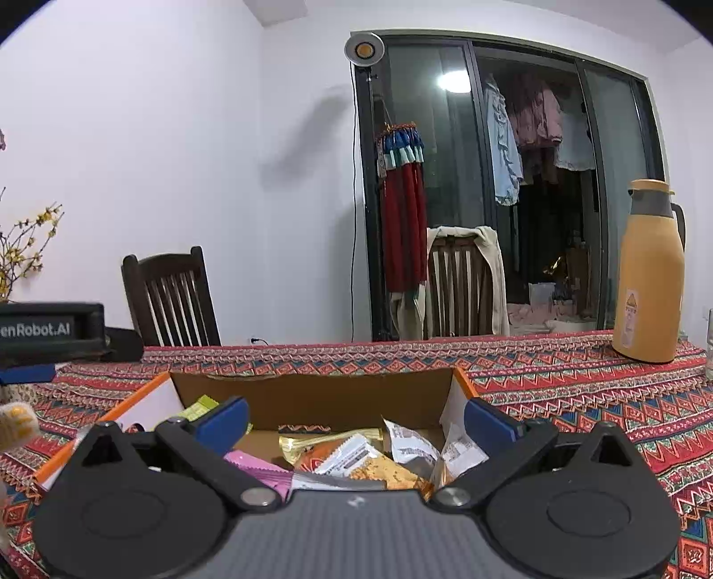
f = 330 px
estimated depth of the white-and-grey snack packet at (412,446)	23.2 centimeters.
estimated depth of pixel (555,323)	275.8 centimeters.
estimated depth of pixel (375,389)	32.2 centimeters.
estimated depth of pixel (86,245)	61.2 centimeters.
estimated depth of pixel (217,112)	120.2 centimeters.
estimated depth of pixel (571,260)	315.1 centimeters.
